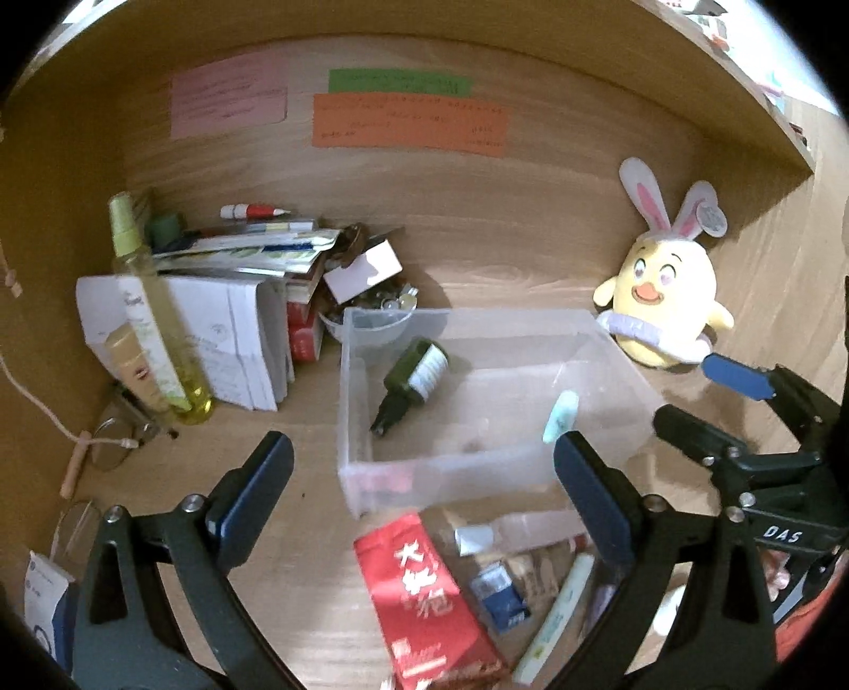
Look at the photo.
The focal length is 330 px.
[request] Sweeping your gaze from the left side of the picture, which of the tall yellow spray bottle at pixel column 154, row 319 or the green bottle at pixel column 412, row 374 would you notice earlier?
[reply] The tall yellow spray bottle.
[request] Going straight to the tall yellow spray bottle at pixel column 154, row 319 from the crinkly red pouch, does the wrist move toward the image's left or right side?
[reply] Left.
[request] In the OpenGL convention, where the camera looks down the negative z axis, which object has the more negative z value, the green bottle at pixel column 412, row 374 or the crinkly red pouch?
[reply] The green bottle.
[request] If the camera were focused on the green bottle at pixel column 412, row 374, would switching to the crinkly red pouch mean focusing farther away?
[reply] No.
